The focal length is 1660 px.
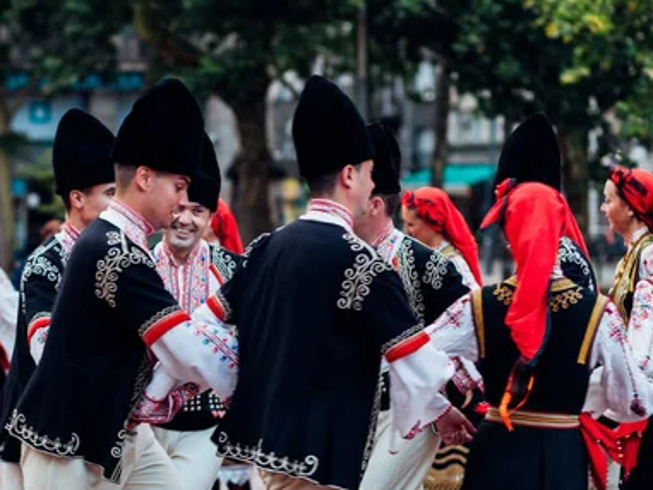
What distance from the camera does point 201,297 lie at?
8023 millimetres

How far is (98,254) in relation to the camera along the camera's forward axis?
5.50m

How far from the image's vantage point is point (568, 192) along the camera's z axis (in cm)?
2463

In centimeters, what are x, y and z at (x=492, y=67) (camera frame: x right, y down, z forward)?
(226, -242, 2275)

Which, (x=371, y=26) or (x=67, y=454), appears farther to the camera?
(x=371, y=26)

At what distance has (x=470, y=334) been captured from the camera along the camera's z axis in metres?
6.06

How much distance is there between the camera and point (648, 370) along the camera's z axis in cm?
638

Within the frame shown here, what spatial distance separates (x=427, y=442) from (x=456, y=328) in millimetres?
1283

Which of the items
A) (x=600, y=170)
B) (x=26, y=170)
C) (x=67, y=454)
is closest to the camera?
(x=67, y=454)

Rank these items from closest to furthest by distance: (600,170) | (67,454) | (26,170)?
(67,454), (600,170), (26,170)

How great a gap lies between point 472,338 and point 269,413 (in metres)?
0.94

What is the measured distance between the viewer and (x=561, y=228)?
6.03 metres

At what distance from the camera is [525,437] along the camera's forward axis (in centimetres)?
596

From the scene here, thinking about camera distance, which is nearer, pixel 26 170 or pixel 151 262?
pixel 151 262

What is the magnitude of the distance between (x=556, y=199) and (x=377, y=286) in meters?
0.99

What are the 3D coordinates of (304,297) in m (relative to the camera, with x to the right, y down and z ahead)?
(-0.07, 0.17, 5.49)

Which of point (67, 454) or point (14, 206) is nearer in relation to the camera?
point (67, 454)

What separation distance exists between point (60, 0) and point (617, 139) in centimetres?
900

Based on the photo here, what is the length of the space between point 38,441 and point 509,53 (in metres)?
17.4

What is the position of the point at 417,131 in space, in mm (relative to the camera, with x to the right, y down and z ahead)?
(3191, -4008, 58649)

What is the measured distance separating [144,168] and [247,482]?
4131 millimetres

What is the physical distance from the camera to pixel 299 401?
5471 millimetres

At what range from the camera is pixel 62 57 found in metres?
26.3
